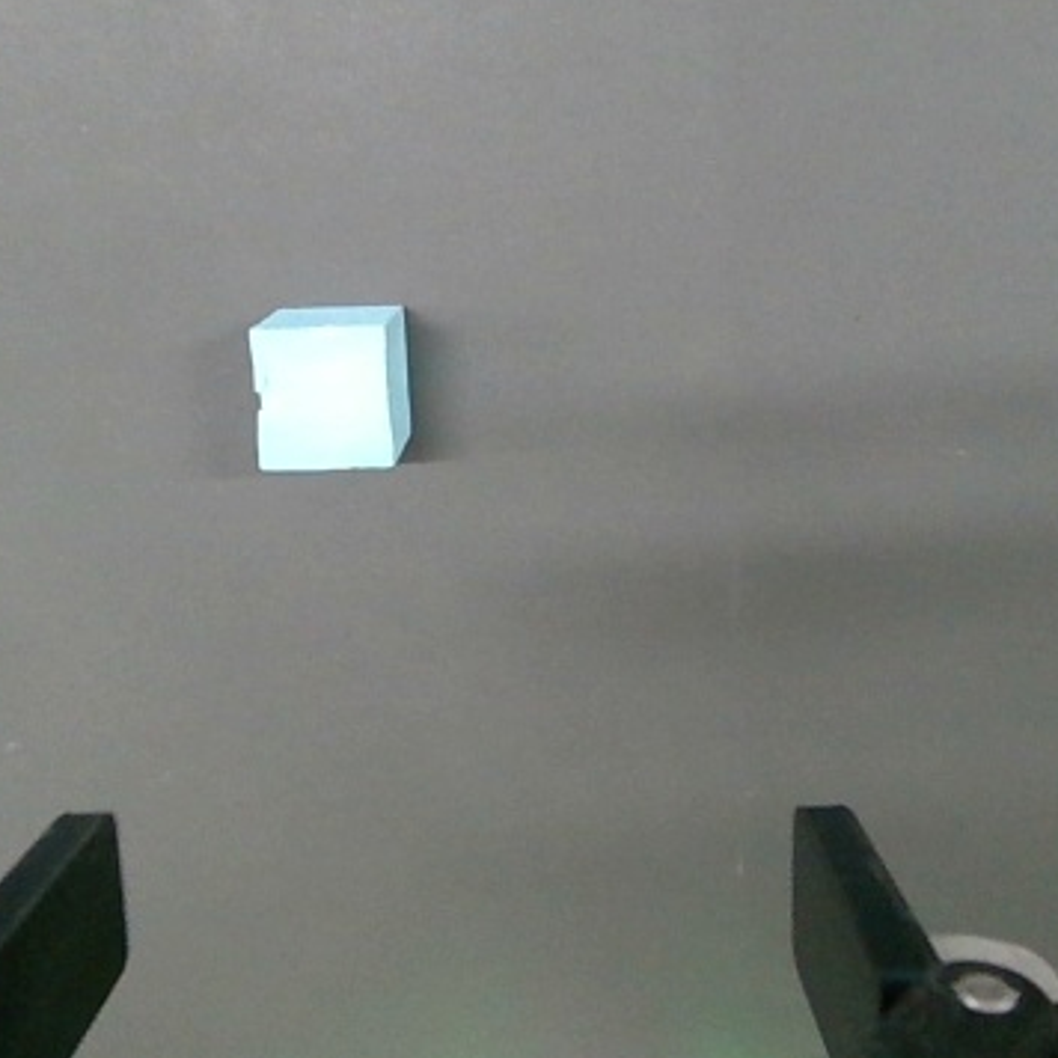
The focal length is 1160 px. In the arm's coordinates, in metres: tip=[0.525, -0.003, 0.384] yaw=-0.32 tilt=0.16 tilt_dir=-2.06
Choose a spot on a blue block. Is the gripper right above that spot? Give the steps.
Blue block: pixel (331, 364)
Spot straight below the gripper: (534, 380)
Error right in the picture ≈ -0.083 m
Error up in the picture ≈ 0.020 m
Picture right, in the arm's axes = (cos(yaw), sin(yaw)) = (cos(-0.32), sin(-0.32)) = (0.949, -0.315)
Picture up, in the arm's axes = (-sin(yaw), cos(yaw)) = (0.315, 0.949)
Move = error right × picture right + error up × picture up = -0.083 × (0.949, -0.315) + 0.020 × (0.315, 0.949) = (-0.072, 0.045) m
Target = tip + move = (0.525, -0.003) + (-0.072, 0.045) = (0.453, 0.042) m
Distance to move = √((-0.072)² + 0.045²) = 0.085 m
Lined up (within 0.02 m)? 0.085 ≥ 0.02, so no
